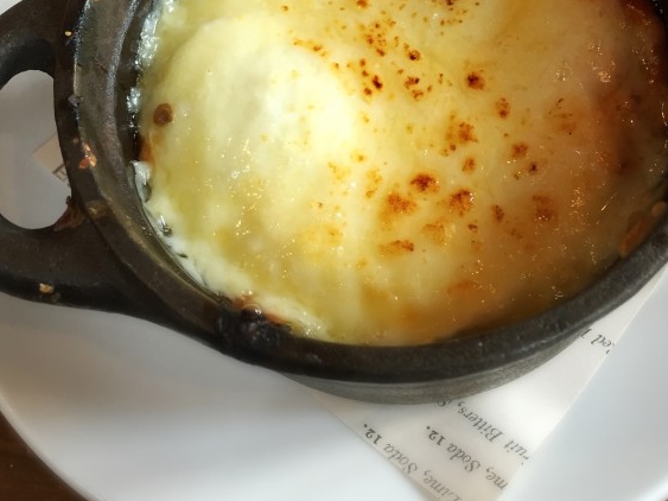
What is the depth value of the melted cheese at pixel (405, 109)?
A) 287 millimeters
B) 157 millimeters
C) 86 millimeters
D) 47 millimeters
A
